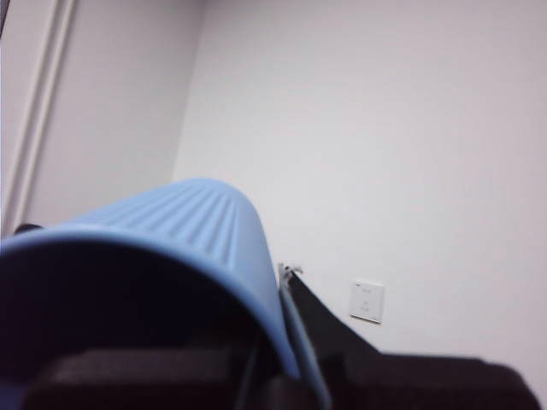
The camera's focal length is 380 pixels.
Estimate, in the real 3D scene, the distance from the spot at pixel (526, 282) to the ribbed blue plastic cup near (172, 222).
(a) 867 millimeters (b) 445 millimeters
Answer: a
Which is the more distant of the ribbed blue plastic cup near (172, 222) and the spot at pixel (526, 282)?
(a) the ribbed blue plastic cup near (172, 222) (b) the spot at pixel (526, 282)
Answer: b
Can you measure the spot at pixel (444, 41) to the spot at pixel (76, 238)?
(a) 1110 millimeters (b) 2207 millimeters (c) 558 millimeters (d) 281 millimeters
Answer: a
